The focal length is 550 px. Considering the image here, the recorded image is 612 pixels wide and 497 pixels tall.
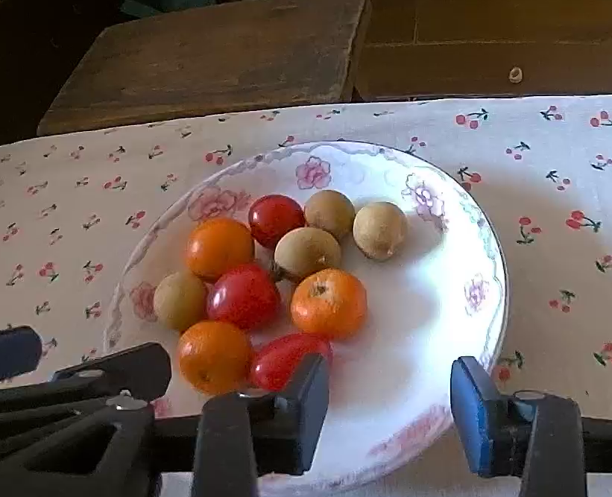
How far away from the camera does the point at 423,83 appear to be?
73.6 cm

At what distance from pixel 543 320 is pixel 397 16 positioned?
73.3 cm

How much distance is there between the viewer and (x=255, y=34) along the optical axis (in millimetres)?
440

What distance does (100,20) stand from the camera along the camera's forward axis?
675 mm

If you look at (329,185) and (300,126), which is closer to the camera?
(329,185)

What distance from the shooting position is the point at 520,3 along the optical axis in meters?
0.81

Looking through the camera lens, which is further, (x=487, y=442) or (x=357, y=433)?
(x=357, y=433)

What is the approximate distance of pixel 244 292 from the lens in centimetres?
25.3

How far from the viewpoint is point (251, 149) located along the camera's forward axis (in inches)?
13.82

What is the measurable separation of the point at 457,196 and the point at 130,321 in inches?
6.64

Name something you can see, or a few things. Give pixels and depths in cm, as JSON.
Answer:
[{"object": "white flower-rimmed plate", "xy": [456, 258], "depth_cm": 24.9}]

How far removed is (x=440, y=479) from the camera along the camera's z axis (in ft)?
0.69

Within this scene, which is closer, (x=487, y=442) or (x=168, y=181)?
(x=487, y=442)

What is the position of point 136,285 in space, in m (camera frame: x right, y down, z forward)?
(-0.087, 0.019, 0.276)

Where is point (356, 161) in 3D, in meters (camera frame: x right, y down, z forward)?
(0.026, -0.046, 0.291)

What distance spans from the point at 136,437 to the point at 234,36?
1.385ft

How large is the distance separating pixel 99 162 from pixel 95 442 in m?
0.35

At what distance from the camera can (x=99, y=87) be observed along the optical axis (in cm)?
45.7
